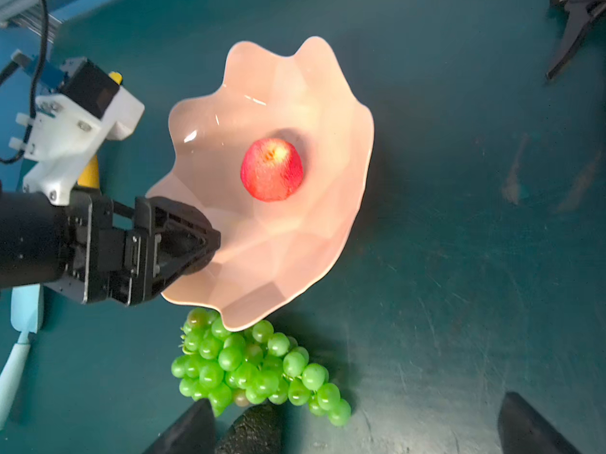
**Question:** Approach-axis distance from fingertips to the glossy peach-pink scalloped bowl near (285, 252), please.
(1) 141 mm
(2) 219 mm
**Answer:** (2)

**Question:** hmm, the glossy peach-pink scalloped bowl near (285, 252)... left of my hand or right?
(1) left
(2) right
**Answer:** (1)

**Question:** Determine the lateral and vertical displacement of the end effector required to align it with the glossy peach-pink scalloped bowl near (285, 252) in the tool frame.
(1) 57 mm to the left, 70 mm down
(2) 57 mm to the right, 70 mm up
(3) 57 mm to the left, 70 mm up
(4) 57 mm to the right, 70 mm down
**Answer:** (1)

